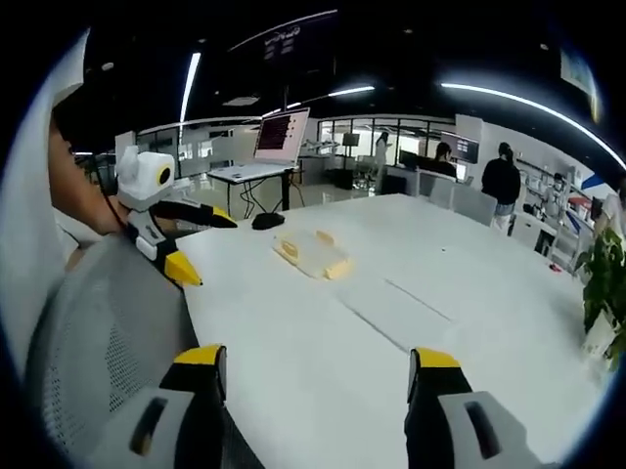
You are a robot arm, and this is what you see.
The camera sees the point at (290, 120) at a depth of 706 mm.
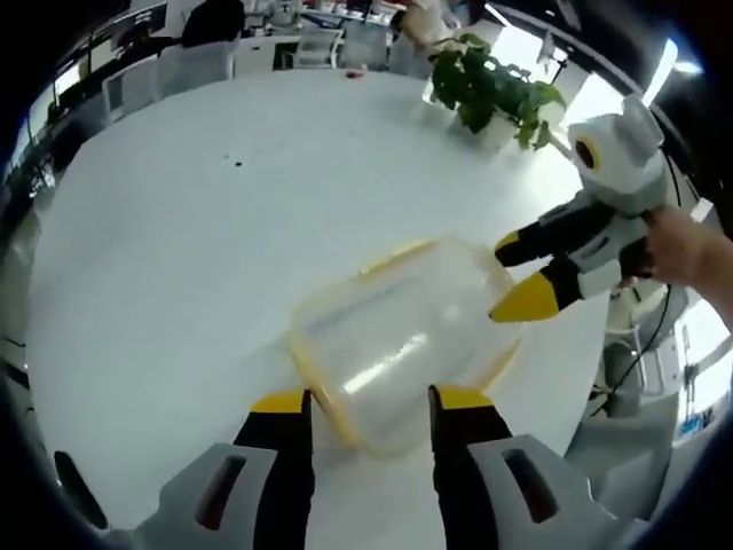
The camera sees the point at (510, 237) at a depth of 197 mm.
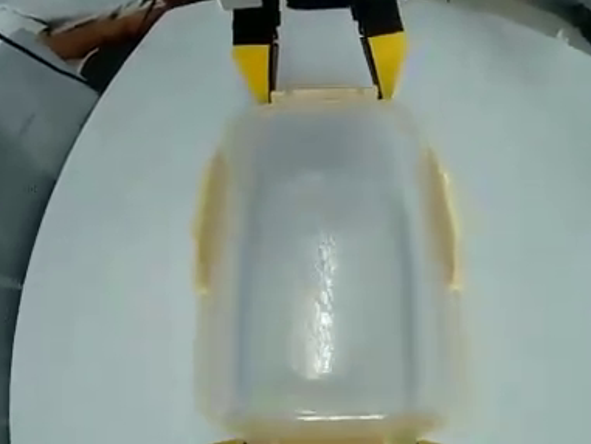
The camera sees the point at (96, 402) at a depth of 170 mm.
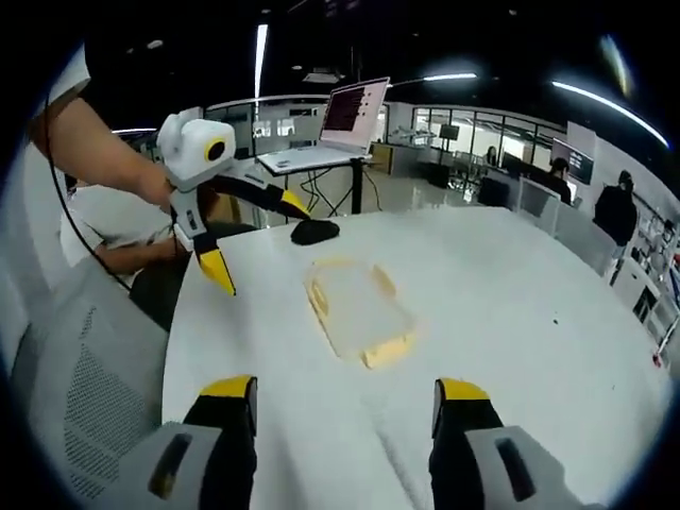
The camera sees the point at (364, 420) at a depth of 177 mm.
